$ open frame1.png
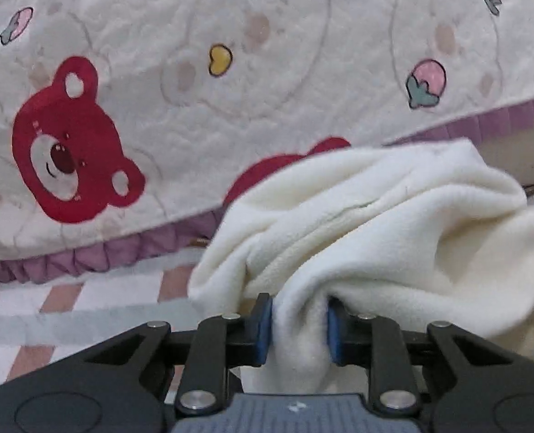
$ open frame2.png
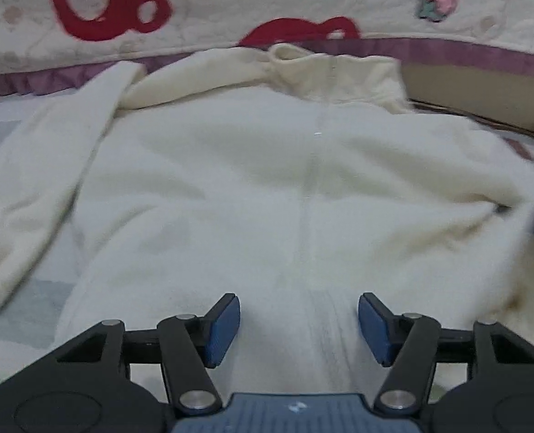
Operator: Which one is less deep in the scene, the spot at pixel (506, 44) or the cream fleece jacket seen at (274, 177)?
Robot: The cream fleece jacket seen at (274, 177).
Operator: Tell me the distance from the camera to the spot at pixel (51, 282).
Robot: Around 10.2 inches.
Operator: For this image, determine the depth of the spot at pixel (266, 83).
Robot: Around 18.4 inches.
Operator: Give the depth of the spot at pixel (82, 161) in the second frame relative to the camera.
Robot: Around 13.0 inches.
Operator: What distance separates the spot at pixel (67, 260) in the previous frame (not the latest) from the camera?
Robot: Around 18.6 inches.
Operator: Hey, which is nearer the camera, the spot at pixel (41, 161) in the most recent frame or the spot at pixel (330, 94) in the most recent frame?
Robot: The spot at pixel (41, 161) in the most recent frame.
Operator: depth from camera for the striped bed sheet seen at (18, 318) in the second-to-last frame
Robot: Around 15.3 inches.
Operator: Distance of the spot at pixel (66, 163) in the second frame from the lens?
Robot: Around 12.8 inches.
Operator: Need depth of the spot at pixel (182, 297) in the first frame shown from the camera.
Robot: Around 15.7 inches.
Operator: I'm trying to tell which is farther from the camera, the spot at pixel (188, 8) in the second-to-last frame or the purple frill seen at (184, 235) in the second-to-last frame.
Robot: The purple frill seen at (184, 235) in the second-to-last frame.
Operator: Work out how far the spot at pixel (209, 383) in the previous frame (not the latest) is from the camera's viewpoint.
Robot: Around 2.5 inches.
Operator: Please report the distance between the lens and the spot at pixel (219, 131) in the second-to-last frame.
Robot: Around 17.3 inches.
